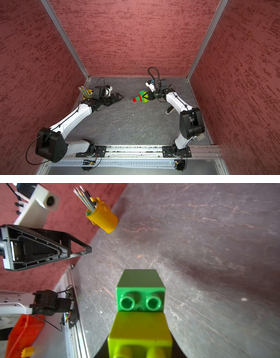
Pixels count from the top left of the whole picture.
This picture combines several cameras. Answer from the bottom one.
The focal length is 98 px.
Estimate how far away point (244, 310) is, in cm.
17.4
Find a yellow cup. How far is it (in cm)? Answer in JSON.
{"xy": [104, 219], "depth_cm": 45.1}
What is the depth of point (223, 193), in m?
0.25
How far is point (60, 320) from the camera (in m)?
0.52
